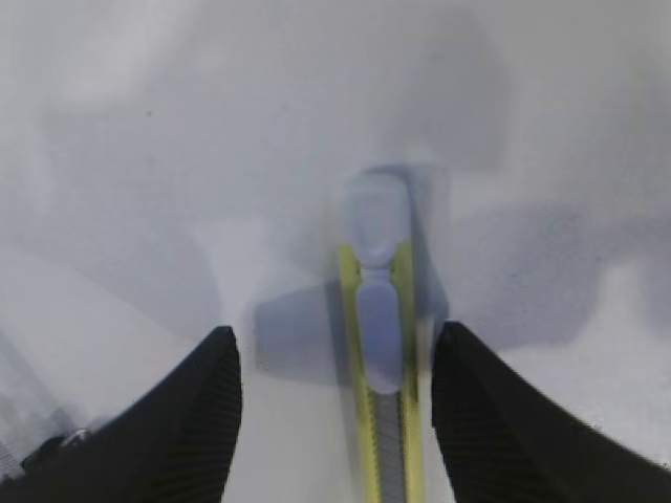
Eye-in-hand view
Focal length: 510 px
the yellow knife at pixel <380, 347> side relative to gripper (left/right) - Right.
